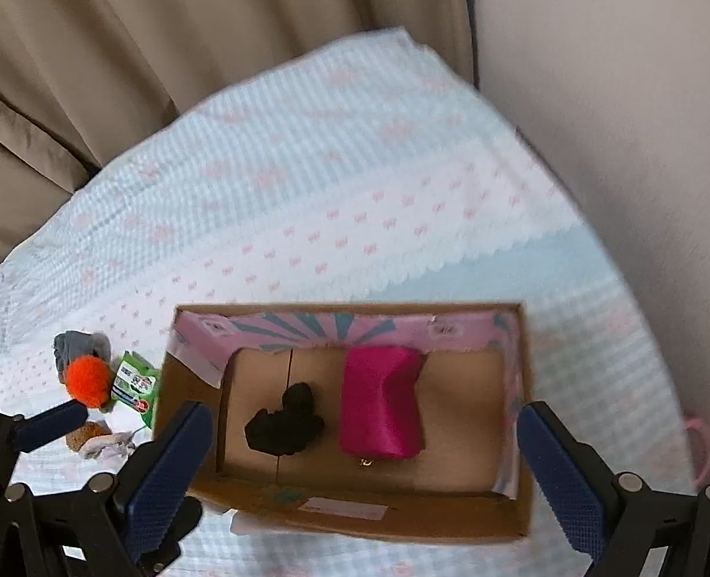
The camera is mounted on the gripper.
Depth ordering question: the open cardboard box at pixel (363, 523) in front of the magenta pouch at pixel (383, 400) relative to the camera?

yes

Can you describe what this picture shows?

A two-fingered gripper is held over an open cardboard box with a black item and a bright pink item inside, on a pale blue patterned cloth with a few small things to the left.

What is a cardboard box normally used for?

Storing or carrying things.

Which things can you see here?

A cardboard box, a bright pink item, a black item, a fluffy orange ball, a grey fuzzy item, a green and white packet, a patterned cloth, a beige curtain and a gripper.

